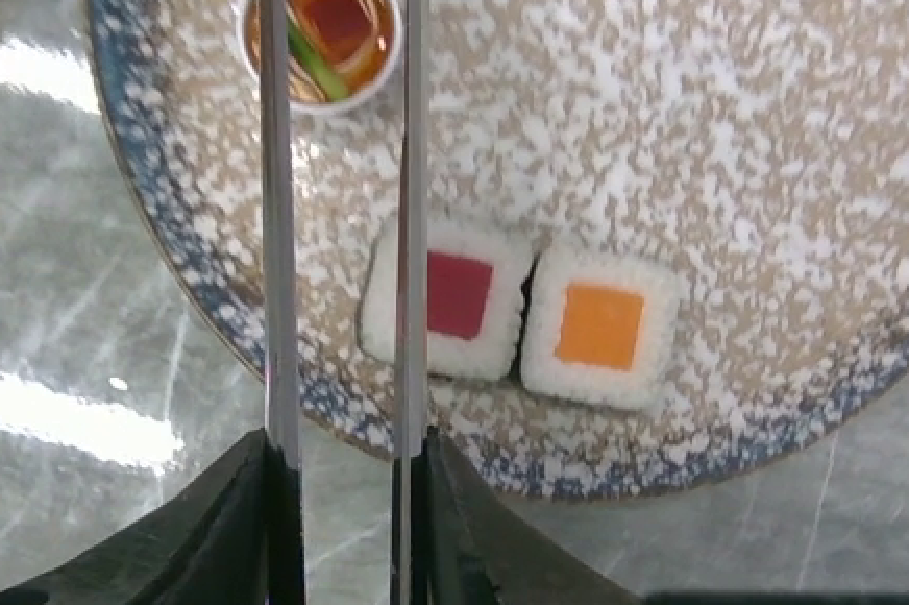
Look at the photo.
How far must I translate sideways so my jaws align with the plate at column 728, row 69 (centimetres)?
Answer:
For the plate at column 728, row 69: 10.7 cm right.
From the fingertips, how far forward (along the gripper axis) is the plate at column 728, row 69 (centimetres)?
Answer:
Approximately 13.6 cm.
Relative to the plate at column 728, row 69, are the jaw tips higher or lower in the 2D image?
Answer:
In the 2D image, the jaw tips appear lower than the plate at column 728, row 69.
